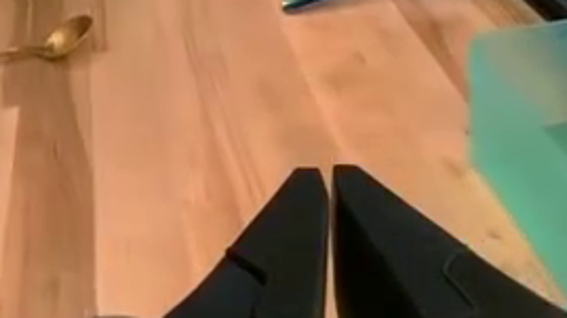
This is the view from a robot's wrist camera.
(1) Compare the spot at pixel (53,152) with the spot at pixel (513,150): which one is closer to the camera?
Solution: the spot at pixel (513,150)
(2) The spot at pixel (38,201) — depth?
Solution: around 14.2 inches
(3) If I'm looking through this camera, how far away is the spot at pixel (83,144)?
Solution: around 15.4 inches
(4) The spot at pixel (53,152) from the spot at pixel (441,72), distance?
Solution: around 9.6 inches
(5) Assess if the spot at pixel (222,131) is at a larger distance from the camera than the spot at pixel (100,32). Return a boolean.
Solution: false
